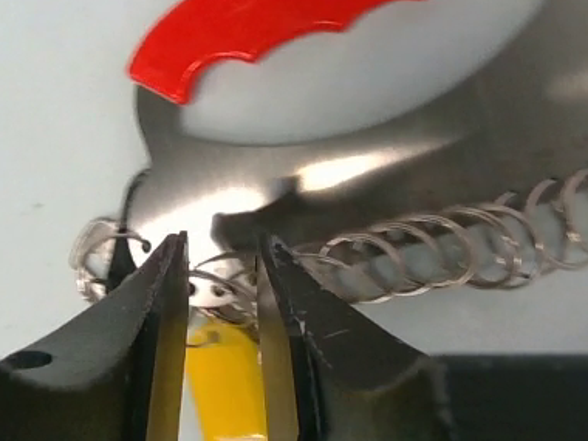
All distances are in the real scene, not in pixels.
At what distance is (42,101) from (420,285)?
12.4cm

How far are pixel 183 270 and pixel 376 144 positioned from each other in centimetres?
6.2

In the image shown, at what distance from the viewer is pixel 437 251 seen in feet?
0.556

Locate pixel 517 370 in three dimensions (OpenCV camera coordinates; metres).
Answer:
(0.012, 0.008, 0.036)

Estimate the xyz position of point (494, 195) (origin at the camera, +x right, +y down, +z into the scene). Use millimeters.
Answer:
(53, -7, 167)

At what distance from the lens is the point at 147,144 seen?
17.4 cm

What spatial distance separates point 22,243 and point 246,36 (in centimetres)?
9.5

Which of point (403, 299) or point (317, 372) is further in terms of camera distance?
point (403, 299)

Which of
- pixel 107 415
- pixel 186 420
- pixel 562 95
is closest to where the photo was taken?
pixel 107 415

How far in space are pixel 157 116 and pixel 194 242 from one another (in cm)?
3.8

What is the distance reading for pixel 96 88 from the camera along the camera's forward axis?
0.175 metres

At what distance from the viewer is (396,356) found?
79mm

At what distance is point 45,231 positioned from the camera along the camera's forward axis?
0.600 ft

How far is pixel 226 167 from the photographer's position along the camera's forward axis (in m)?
0.171

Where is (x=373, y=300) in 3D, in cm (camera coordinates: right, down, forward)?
(2.1, 2.2, 17.3)

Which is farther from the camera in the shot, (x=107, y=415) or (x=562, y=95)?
(x=562, y=95)

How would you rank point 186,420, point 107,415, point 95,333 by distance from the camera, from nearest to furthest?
point 107,415, point 95,333, point 186,420

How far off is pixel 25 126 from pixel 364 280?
0.112 meters

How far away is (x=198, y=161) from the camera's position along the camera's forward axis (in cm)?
17.2

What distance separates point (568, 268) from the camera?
168mm

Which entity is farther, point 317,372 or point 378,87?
point 378,87

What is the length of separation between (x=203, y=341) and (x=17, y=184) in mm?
77

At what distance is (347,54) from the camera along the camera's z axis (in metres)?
0.166
